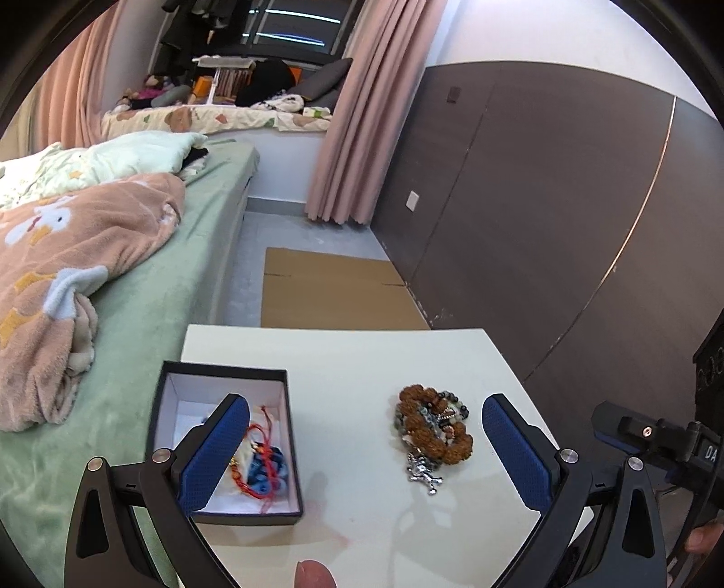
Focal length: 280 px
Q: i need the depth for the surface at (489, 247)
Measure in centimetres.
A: Approx. 86.1 centimeters
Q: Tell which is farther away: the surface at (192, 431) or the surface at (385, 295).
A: The surface at (385, 295)
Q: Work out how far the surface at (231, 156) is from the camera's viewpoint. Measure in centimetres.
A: Approx. 91.1 centimeters
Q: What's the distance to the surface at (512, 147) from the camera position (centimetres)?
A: Approx. 72.7 centimeters
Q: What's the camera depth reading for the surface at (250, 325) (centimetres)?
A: Approx. 89.2 centimeters
